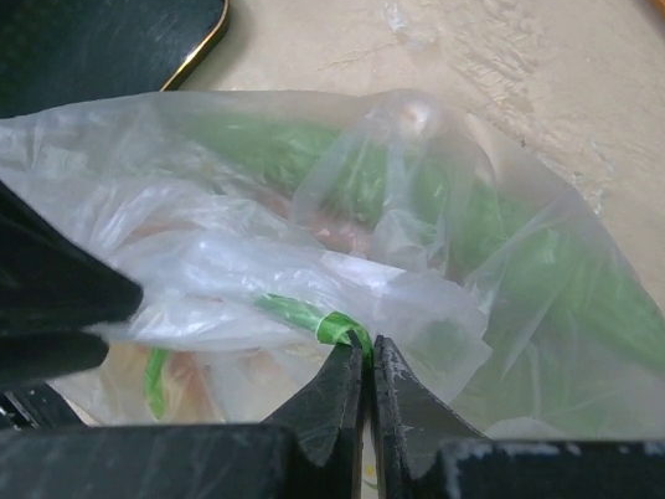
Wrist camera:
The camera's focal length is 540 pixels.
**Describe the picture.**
Dark gripper jaws pinch a green strip by a translucent plastic bag with green and pinkish contents, on a beige surface with a dark, gold-edged object at the top left.

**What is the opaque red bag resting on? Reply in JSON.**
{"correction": "The bag is translucent and whitish, not opaque red.", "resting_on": "a beige surface"}

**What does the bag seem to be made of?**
The bag seems to be made of thin, translucent plastic.

**Can you tell how far the spot at column 575, row 289 is from the camera?**
About 12.3 in.

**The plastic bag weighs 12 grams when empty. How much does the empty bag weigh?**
The empty bag weighs 12 grams.

